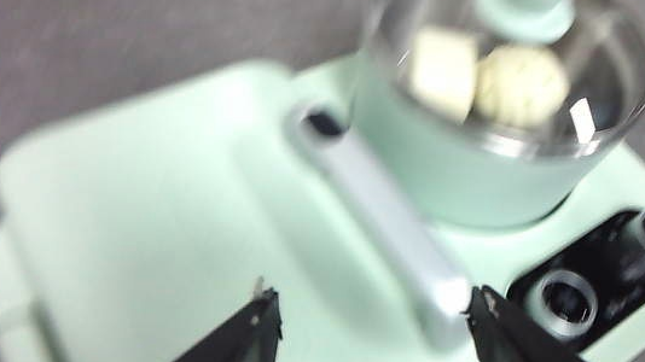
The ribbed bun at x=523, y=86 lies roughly 217 mm from the fingertips.
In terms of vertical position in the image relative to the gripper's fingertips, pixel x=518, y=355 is further down.
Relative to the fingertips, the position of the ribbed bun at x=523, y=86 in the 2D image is higher.
